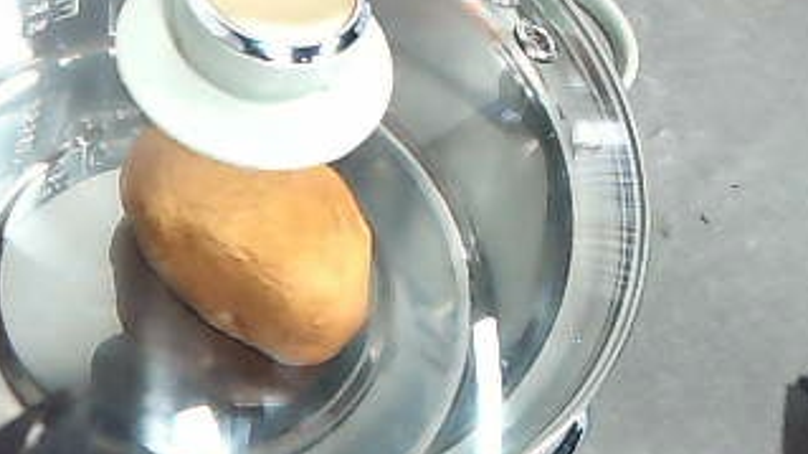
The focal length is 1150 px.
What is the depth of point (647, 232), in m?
0.339
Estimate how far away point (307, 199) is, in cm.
34.9
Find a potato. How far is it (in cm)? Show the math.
Location: (259, 247)
Edge pixels: (135, 229), (371, 279)
Span in the image = √((371 - 135)² + (279 - 229)²) = 241 px
True span ≈ 7.6 cm
Distance from the camera = focal length × true span / span in the image = 1150 × 7.6 / 241 = 36.3 cm
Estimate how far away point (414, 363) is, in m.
0.408
